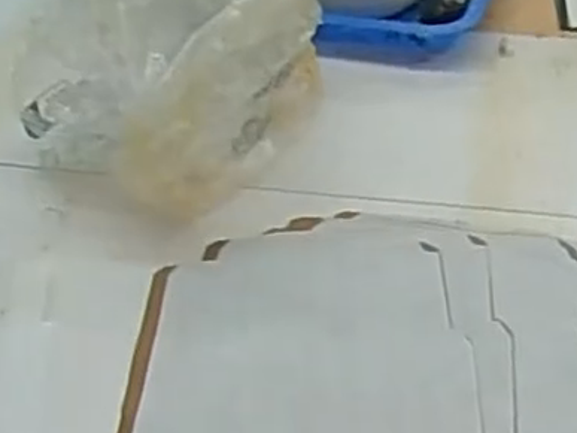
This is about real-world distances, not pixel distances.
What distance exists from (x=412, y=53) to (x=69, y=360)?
1.154ft

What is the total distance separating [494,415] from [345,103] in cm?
28.4

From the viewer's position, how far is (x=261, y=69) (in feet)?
1.924

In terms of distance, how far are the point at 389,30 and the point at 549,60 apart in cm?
12.0

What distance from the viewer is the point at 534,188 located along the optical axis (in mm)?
580

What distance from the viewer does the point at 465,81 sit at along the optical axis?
0.664m

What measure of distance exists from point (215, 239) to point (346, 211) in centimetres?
8.4

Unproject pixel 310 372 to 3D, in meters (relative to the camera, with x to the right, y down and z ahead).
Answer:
(0.012, 0.080, 0.472)

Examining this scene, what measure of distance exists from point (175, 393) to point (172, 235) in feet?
0.422

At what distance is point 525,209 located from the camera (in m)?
0.568

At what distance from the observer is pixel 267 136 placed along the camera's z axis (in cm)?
62.5

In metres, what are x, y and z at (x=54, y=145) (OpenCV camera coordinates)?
(-0.156, -0.047, 0.617)

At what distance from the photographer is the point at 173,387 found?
0.477 metres

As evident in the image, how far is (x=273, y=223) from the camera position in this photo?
22.68 inches

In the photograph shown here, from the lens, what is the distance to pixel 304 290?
20.45 inches

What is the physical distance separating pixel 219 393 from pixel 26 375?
11.0 centimetres

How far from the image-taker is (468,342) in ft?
1.565

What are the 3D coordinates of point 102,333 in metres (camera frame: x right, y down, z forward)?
(-0.105, 0.066, 0.516)
